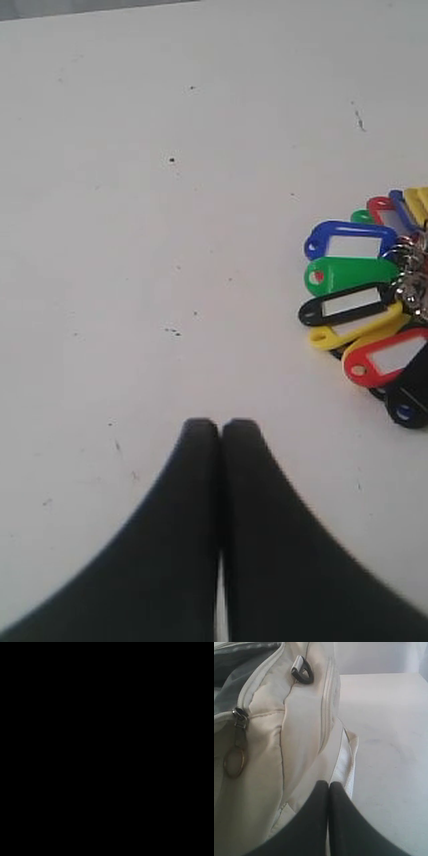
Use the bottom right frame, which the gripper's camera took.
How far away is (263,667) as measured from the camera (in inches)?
9.39

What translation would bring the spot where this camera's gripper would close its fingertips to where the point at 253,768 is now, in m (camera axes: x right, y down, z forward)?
(-0.061, -0.010, 0.068)

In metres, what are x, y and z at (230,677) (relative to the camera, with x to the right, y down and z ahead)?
(-0.131, -0.104, 0.323)

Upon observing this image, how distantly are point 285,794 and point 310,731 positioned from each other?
0.187 feet

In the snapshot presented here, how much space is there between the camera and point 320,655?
0.968ft

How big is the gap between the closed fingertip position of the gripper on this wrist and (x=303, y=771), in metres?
0.075

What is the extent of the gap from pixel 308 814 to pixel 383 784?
0.907 feet

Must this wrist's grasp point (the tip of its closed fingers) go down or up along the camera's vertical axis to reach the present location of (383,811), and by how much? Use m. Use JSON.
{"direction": "down", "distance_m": 0.059}

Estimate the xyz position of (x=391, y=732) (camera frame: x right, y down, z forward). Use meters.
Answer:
(0.144, -0.034, 0.444)

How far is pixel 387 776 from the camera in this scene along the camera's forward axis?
0.353 m

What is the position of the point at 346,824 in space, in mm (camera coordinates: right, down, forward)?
(9, 26, 78)

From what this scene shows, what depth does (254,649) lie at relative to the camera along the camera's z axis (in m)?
0.348

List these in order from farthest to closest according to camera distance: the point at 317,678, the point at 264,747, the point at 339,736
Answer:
1. the point at 339,736
2. the point at 317,678
3. the point at 264,747

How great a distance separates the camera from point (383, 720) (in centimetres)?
48.0

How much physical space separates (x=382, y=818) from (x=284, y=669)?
8.92 inches

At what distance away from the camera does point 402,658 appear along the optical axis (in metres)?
0.665

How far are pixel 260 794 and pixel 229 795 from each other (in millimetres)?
40

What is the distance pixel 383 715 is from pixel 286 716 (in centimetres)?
36.1

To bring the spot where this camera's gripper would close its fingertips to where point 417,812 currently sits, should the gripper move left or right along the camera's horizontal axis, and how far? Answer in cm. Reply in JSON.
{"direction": "right", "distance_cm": 12.7}

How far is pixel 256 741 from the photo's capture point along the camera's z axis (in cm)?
19.0

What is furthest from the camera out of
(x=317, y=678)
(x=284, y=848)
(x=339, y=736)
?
(x=339, y=736)

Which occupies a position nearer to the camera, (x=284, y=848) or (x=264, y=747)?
(x=284, y=848)

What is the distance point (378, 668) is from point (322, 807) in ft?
2.242

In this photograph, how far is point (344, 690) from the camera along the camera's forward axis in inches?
23.84

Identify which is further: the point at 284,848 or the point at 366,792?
the point at 366,792

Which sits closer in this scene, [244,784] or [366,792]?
[244,784]

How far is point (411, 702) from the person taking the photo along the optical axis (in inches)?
20.97
